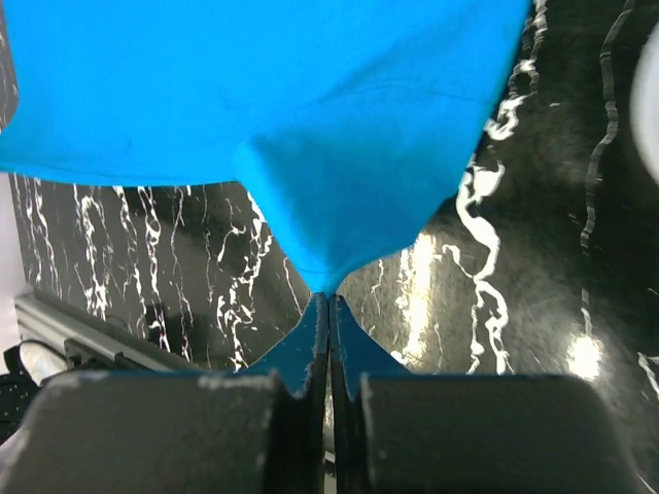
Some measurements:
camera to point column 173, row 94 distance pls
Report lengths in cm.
Estimated at 31.2cm.
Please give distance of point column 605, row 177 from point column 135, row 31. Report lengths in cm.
Estimated: 34.6cm.
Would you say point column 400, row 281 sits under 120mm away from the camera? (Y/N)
N
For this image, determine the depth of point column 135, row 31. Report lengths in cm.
Around 31.9cm.
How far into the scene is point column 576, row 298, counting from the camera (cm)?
About 20.5cm.
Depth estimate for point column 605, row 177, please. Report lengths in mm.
189mm.
